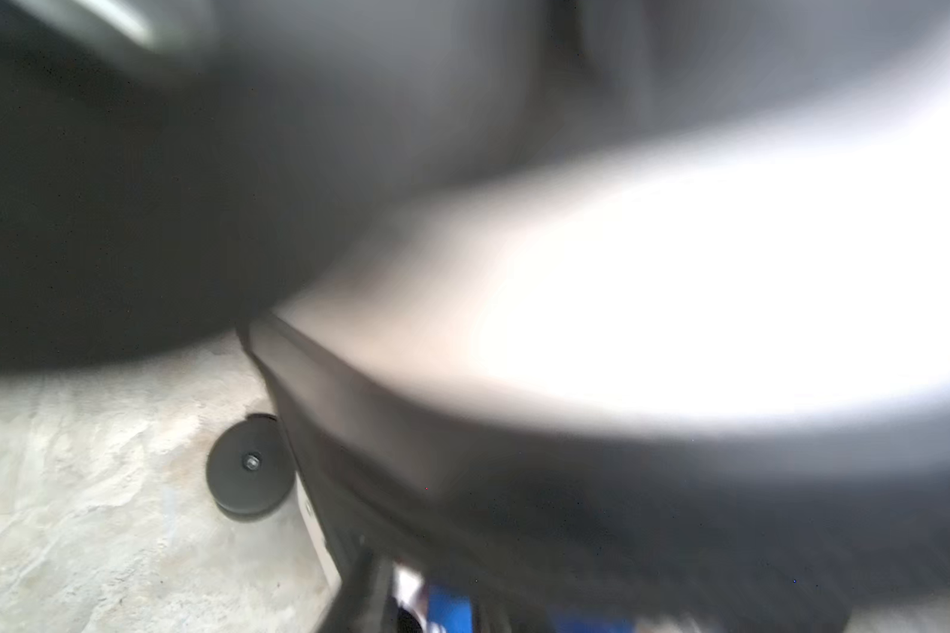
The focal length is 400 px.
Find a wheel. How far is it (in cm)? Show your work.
Position in the image: (248, 462)
Edge pixels: (232, 426), (265, 514)
Size in pixels = sqrt((265 - 232)^2 + (514 - 426)^2) = 94 px
Physical size: about 7.0 cm
Depth = focal length * physical size / size in pixels = 400 * 7.0 / 94 = 29.8 cm
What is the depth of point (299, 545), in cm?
28.5
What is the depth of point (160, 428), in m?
0.31
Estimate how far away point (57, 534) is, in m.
0.26
